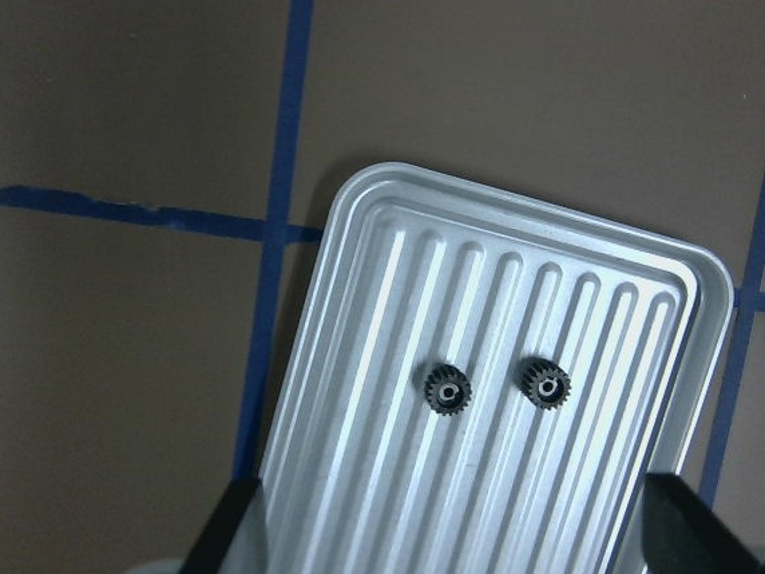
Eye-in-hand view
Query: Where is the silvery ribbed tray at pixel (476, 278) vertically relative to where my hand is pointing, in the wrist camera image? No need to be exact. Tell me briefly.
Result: 4 cm up in the tool frame.
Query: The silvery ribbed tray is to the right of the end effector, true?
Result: yes
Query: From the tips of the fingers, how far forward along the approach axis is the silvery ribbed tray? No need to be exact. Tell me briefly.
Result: 14 cm more.
